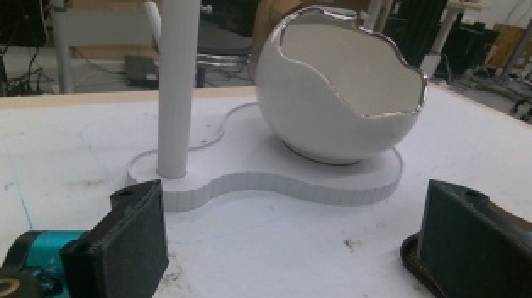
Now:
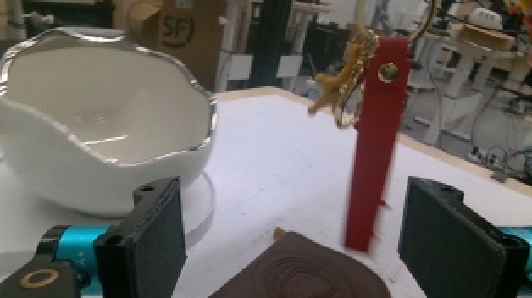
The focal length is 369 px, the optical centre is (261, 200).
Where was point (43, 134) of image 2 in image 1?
[311, 84]
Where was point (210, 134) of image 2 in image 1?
[421, 103]
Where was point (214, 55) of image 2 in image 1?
hidden
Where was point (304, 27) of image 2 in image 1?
[448, 26]
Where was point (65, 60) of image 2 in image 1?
[312, 32]
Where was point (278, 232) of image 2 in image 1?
hidden
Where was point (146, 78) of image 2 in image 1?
[361, 54]
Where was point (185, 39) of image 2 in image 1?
hidden
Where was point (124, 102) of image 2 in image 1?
[338, 72]
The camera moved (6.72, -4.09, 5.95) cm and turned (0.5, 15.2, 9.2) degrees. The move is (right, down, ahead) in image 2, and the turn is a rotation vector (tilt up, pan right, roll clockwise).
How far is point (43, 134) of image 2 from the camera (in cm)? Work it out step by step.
Same point in image 1: (311, 84)
Lens distortion: small
Without the rotation = (311, 84) rotated by (-0.5, -15.2, -9.2) degrees = (194, 88)
Parallax in x = 194 - 43 = 151 px
Pixels from centre = 194 - 261 = -67 px
Depth = (focal length · move right - pixels from centre · move ahead) / parallax = (369 · 6.72 - (-67) · 5.95) / 151 = (2479.68 - (-398.65)) / 151 = 2878.33 / 151 = 19.1 cm
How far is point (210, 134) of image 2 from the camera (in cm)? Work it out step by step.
Same point in image 1: (421, 103)
Lens distortion: small
Without the rotation = (421, 103) rotated by (-0.5, -15.2, -9.2) degrees = (299, 98)
Parallax in x = 299 - 210 = 89 px
Pixels from centre = 299 - 261 = 38 px
Depth = (focal length · move right - pixels from centre · move ahead) / parallax = (369 · 6.72 - 38 · 5.95) / 89 = (2479.68 - 226.1) / 89 = 2253.58 / 89 = 25.3 cm
